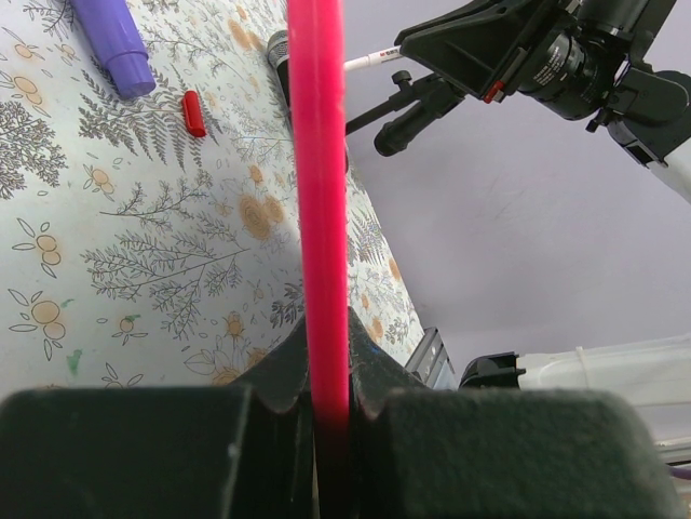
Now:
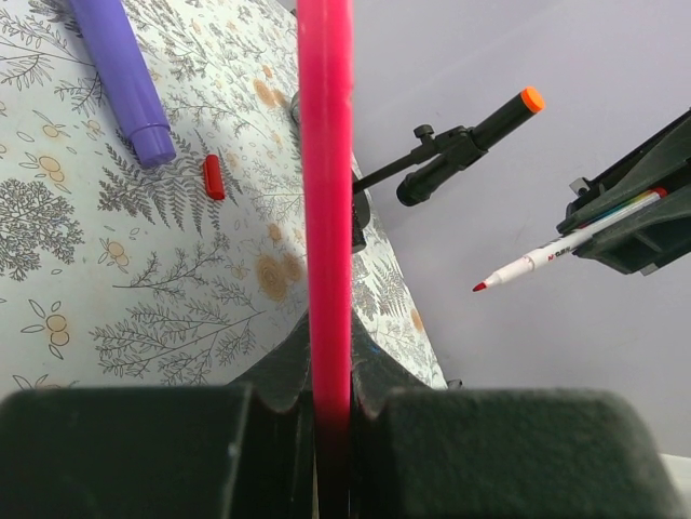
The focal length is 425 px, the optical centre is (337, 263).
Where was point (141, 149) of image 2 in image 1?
[120, 77]
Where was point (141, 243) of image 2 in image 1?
[125, 173]
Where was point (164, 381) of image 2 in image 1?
[156, 306]
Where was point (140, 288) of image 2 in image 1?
[127, 216]
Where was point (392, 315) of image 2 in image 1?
[371, 262]
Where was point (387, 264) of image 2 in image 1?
[365, 214]
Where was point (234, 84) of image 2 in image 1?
[209, 23]
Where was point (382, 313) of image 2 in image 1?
[362, 259]
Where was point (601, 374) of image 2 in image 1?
[568, 316]
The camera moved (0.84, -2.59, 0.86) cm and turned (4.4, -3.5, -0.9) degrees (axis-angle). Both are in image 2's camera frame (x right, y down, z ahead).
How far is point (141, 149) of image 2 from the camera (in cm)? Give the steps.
In image 1: (120, 77)
Lens distortion: small
Corrected for the turn = (120, 77) rotated by (-4.4, 3.5, 0.9) degrees = (160, 116)
Parallax in y = 116 - 149 = -33 px
Pixels from centre = 116 - 263 = -147 px
Depth = (focal length * move down - pixels from centre * move ahead) / parallax = (425 * (-2.59) - (-147) * 0.86) / (-33) = (-1100.75 - (-126.42)) / (-33) = -974.33 / (-33) = 29.5 cm
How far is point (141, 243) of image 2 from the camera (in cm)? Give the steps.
In image 1: (125, 173)
Lens distortion: small
Corrected for the turn = (125, 173) rotated by (-4.4, 3.5, 0.9) degrees = (160, 206)
Parallax in y = 206 - 243 = -37 px
Pixels from centre = 206 - 263 = -57 px
Depth = (focal length * move down - pixels from centre * move ahead) / parallax = (425 * (-2.59) - (-57) * 0.86) / (-37) = (-1100.75 - (-49.02)) / (-37) = -1051.73 / (-37) = 28.4 cm
